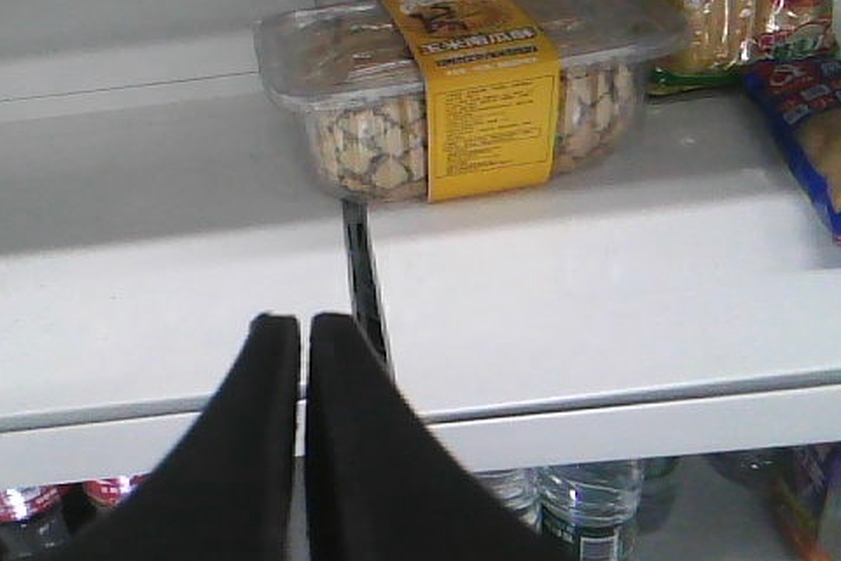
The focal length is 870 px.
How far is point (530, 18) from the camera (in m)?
0.555
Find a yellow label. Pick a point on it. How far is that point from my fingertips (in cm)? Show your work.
Where the fingertips would meet: at (310, 377), depth ≈ 12.0 cm
Yellow label: at (486, 58), depth ≈ 50.5 cm
Forward = object depth - fingertip depth = 50.5 - 12.0 = 38.5 cm
Right of the fingertips ≈ 10.2 cm
Down from the fingertips ≈ -8.9 cm
Straight-line distance = sqrt(forward^2 + right^2 + down^2) = sqrt(38.5^2 + 10.2^2 + (-8.9)^2) = 40.8 cm
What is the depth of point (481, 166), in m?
0.530
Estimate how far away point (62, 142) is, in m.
0.660
